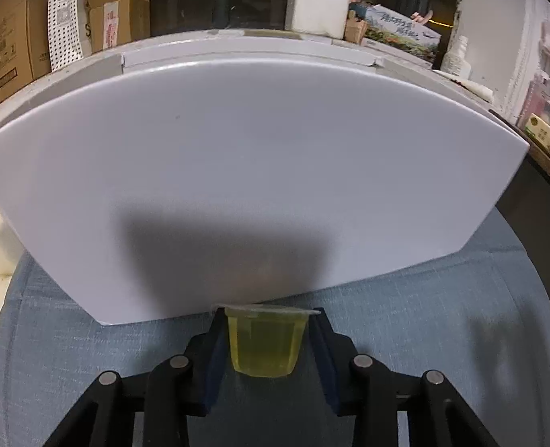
Q: Distance from camera: which is greater, the blue tabletop at (x=417, y=334) or the yellow-green jelly cup at (x=264, y=342)? Answer in a sentence.
A: Seen from the camera, of the blue tabletop at (x=417, y=334) and the yellow-green jelly cup at (x=264, y=342) the further one is the blue tabletop.
Q: Camera-wise, point (x=272, y=380) or the white box at (x=236, y=165), which is closer? Answer in a sentence.
A: Measured from the camera, the closer of point (x=272, y=380) and the white box at (x=236, y=165) is the white box at (x=236, y=165).
Q: Which is at a greater distance from the camera, point (x=147, y=174) or point (x=79, y=328)? Answer in a sentence.
A: Ranking point (x=147, y=174) and point (x=79, y=328) by depth, the farther comes out as point (x=79, y=328).
Q: I'd like the distance from the camera to point (x=139, y=402). Answer in a sentence.
A: Point (x=139, y=402) sits 56mm from the camera.
Q: Given point (x=351, y=133) and point (x=132, y=350), return the one closer to the camera. Answer in a sentence.
A: Out of point (x=351, y=133) and point (x=132, y=350), closest to the camera is point (x=351, y=133).
Q: Now find how far point (x=351, y=133) is from the yellow-green jelly cup at (x=264, y=342). Answer in a sentence.
A: From the yellow-green jelly cup at (x=264, y=342) to point (x=351, y=133) it is 93mm.
Q: Give the 3D distance separating point (x=245, y=202) and the blue tabletop at (x=417, y=334). Answer in a sentence.
A: A straight line from point (x=245, y=202) to the blue tabletop at (x=417, y=334) would be 133mm long.
Q: Tell me the distance from the viewpoint to point (x=245, y=202). Answer in a sentence.
A: The camera sees point (x=245, y=202) at a depth of 77mm.
